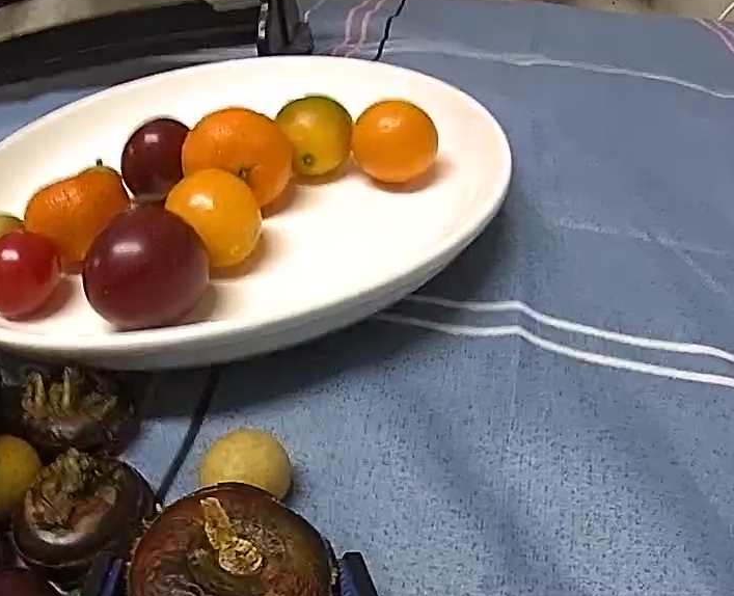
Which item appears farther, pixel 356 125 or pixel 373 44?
pixel 373 44

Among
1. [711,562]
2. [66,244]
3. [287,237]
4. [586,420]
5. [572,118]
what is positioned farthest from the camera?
[572,118]

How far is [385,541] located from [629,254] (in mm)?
163

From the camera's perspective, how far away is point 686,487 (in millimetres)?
161

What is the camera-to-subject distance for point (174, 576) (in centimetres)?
9.3

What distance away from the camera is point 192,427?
0.183m

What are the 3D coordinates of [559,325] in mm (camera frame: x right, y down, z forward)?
(67, 8, 215)

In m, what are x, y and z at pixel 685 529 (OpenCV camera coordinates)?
(0.089, 0.056, 0.150)

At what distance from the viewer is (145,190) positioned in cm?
26.7

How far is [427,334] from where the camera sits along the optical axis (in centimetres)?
21.2

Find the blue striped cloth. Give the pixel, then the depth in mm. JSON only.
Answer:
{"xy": [695, 430], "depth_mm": 177}

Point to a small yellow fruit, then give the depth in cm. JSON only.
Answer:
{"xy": [245, 463], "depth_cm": 14.9}

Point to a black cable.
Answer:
[204, 406]

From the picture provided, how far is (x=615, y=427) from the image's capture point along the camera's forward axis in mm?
179

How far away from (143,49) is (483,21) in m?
0.284

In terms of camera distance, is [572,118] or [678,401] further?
[572,118]

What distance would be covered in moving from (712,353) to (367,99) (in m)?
0.211

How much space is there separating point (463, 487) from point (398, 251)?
0.100 m

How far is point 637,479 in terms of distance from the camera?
16.4 cm

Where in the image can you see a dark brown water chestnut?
[232,593]

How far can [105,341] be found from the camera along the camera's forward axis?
160 millimetres
